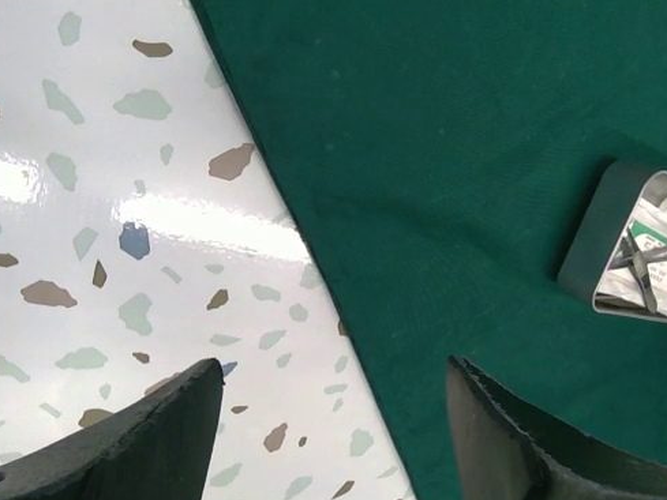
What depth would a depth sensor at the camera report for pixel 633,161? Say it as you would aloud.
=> Thirty-two centimetres
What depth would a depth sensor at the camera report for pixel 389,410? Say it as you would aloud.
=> Thirty-three centimetres
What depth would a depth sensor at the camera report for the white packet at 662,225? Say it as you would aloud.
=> Thirty-three centimetres
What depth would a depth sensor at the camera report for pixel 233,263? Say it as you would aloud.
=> Twenty-six centimetres
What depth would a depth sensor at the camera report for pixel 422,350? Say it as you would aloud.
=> Thirty-two centimetres
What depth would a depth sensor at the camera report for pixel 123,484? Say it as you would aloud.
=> Eight centimetres
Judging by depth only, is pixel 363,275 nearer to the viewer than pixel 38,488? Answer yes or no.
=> No
